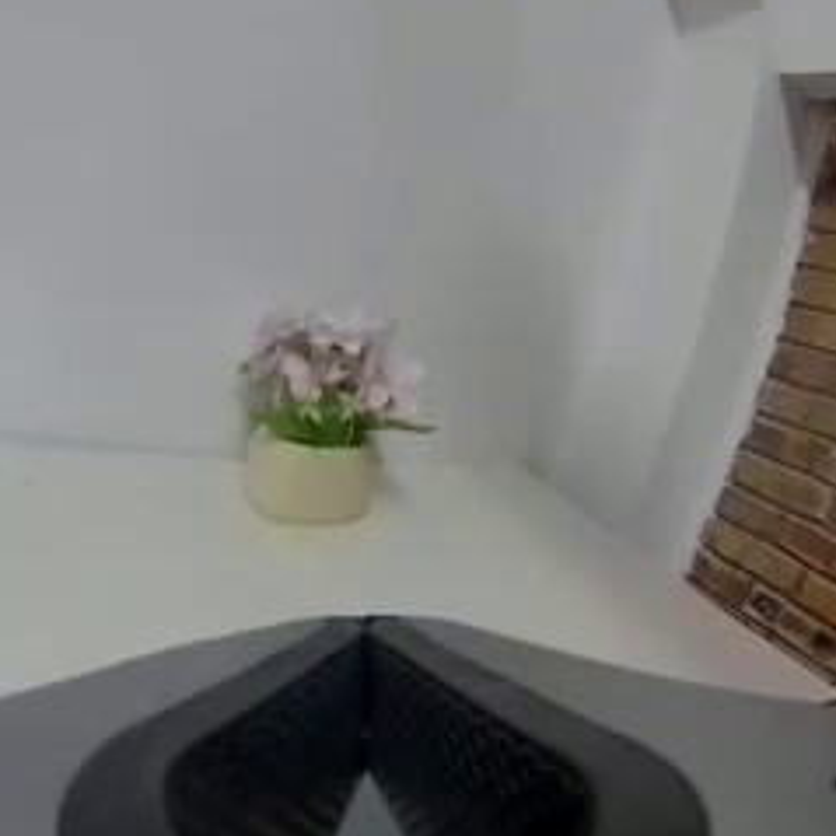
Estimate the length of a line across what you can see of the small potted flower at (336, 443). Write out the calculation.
Real size ≈ 19.4 cm
Endpoints: (328, 315), (341, 518)
Size in the image = √((341 - 328)² + (518 - 315)²) = 203 px
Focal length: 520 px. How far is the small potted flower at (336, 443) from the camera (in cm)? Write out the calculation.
Depth = focal length · real size / size in the image = 520 · 19.4 / 203 = 49.7 cm
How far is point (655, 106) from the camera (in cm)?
71.3
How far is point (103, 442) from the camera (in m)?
0.51
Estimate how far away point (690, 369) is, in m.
0.66
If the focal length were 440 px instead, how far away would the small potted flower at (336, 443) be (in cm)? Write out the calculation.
Depth = focal length · real size / size in the image = 440 · 19.4 / 203 = 42.0 cm
